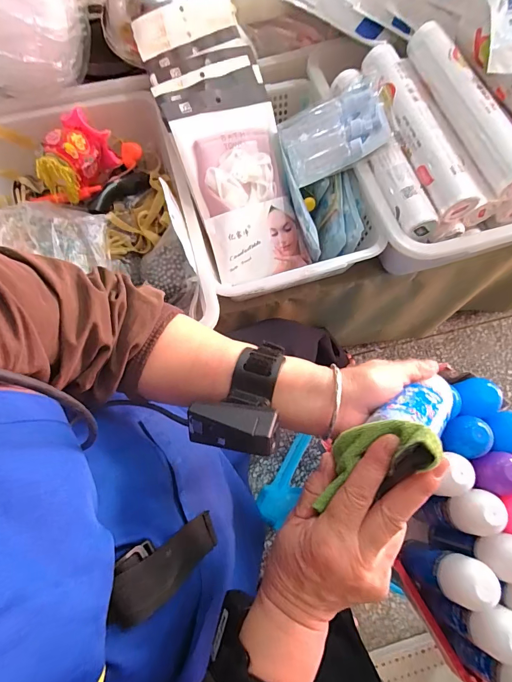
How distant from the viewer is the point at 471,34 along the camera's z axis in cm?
64.3

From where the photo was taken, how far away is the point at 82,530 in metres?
0.18

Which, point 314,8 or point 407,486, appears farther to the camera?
point 314,8

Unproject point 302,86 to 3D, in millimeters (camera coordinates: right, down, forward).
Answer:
(83, -460, 715)

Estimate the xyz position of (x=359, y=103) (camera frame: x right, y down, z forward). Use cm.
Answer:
(15.6, -36.0, 60.0)

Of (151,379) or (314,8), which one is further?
(314,8)

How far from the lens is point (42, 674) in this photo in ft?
0.45

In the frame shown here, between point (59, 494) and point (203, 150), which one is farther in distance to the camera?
point (203, 150)

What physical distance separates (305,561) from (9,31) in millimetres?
738

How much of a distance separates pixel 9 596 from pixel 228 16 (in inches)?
30.76

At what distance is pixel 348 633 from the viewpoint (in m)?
0.54

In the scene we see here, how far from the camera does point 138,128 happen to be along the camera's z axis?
70.7 cm

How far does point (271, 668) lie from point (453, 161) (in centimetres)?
61.5

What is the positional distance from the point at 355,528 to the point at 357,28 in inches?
31.06

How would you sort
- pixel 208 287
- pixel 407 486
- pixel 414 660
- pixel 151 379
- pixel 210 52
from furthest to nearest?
pixel 414 660
pixel 210 52
pixel 208 287
pixel 151 379
pixel 407 486

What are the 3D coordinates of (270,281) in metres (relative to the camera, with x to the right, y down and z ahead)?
(0.021, -0.087, 0.565)

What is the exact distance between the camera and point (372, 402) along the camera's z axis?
0.30 metres

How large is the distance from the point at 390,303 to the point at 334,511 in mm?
646

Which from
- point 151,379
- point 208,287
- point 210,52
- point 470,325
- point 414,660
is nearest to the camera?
point 151,379

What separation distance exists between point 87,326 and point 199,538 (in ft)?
0.68

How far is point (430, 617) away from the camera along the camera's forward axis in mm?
480

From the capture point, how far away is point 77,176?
1.991ft

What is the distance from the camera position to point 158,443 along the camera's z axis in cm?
35.2
